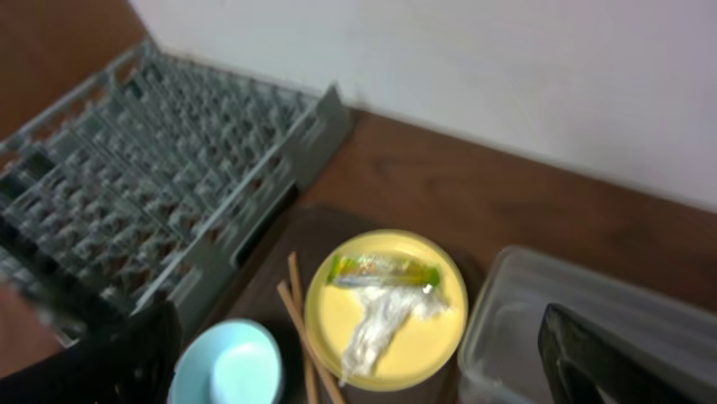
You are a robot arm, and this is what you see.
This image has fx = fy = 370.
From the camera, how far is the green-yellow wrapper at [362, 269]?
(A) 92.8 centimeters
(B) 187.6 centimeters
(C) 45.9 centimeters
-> C
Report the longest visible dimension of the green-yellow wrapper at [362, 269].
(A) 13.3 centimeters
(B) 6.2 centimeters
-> A
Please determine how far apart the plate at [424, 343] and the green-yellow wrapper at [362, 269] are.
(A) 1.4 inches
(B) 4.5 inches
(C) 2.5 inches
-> B
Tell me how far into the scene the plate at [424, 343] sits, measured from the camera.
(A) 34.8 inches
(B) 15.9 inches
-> B
